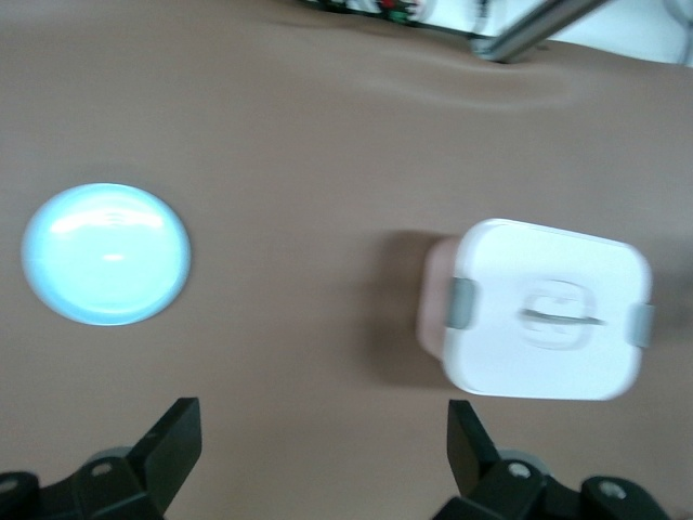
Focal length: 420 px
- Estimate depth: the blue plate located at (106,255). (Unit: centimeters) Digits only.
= 55.3
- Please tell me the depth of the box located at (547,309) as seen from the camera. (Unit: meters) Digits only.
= 0.584
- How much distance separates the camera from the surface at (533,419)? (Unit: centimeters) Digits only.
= 77.1
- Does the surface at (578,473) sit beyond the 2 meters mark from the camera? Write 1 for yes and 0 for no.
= 0
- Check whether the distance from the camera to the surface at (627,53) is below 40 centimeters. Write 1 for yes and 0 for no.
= 0
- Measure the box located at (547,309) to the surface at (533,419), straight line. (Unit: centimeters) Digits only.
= 29.9
